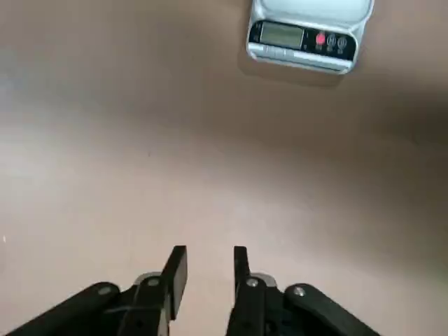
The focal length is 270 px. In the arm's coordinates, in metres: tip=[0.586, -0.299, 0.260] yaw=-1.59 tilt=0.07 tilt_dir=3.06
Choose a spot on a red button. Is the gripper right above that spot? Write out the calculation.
Red button: pixel (320, 36)
Spot straight below the gripper: (223, 171)
Gap right in the image ≈ 0.130 m
Gap up in the image ≈ 0.183 m
Image right, in the arm's axes = (cos(yaw), sin(yaw)) = (cos(-1.59), sin(-1.59)) = (-0.019, -1.000)
Image up, in the arm's axes = (-sin(yaw), cos(yaw)) = (1.000, -0.019)
Move = gap right × image right + gap up × image up = 0.130 × (-0.019, -1.000) + 0.183 × (1.000, -0.019) = (0.181, -0.133) m
New position = tip + move = (0.586, -0.299) + (0.181, -0.133) = (0.767, -0.432) m
Distance to move = √(0.181² + (-0.133)²) = 0.225 m
Lined up (within 0.02 m)? 0.225 ≥ 0.02, so no
